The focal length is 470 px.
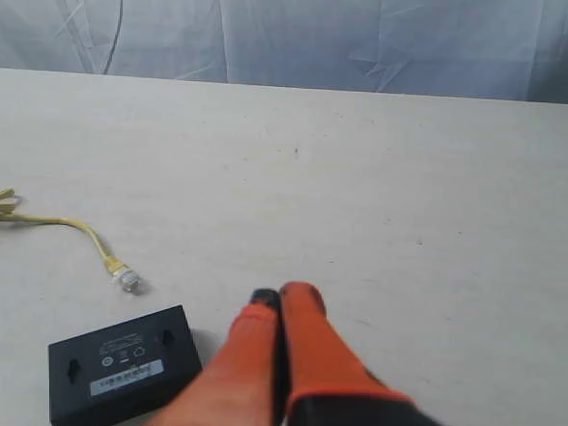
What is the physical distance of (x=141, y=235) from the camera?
1.372 ft

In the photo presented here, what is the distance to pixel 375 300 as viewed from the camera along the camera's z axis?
354mm

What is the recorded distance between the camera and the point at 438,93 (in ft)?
2.50

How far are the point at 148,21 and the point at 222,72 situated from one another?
5.99 inches

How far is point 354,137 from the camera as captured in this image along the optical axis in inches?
22.06

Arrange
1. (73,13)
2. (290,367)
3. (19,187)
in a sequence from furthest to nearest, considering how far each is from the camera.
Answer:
(73,13) → (19,187) → (290,367)

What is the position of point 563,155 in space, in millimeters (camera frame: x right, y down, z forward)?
(301, -63, 521)

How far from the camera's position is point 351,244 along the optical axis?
15.94 inches

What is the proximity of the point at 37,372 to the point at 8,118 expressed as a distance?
1.404 ft

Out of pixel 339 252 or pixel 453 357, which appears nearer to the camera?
pixel 453 357

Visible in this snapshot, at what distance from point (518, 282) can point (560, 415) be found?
0.11 m

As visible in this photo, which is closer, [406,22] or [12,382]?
[12,382]

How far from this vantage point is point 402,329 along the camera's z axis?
333 millimetres

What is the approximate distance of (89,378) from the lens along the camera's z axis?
0.28 m

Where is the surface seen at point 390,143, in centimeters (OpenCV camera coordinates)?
(12.2, -8.0, 54.6)

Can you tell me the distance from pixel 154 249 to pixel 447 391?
0.810ft

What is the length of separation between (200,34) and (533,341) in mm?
691

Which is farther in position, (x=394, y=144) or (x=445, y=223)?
(x=394, y=144)

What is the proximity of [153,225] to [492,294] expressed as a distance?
0.28 metres

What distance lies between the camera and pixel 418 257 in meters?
0.39

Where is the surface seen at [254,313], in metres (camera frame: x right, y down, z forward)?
(-0.006, 0.021, 0.102)

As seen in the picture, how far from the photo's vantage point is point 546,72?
703 millimetres

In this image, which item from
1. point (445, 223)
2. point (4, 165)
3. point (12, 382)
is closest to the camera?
point (12, 382)
